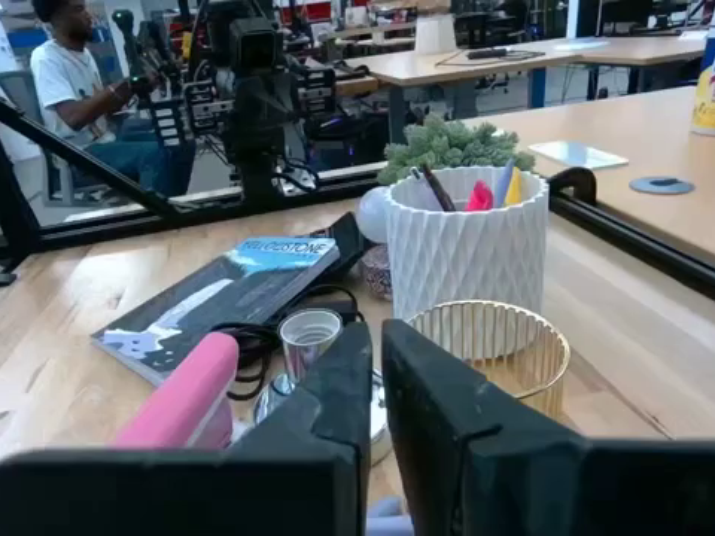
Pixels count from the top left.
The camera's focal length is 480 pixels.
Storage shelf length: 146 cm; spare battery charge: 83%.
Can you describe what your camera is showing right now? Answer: Your gripper is over a wooden table holding assorted household items, with a person sitting near some equipment in a workspace behind it.
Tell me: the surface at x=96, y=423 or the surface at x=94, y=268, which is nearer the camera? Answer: The surface at x=96, y=423 is closest.
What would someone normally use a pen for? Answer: A pen is normally used for writing or drawing.
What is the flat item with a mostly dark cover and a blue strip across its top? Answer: It is a book or magazine with Yellowstone on its cover.
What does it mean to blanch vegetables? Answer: Boil them briefly, then cool them in ice water.
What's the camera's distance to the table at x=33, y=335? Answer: The table at x=33, y=335 sits about 18.4 in away.
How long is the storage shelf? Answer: 146 cm
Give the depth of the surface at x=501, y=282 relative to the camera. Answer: About 13.0 in from the camera.
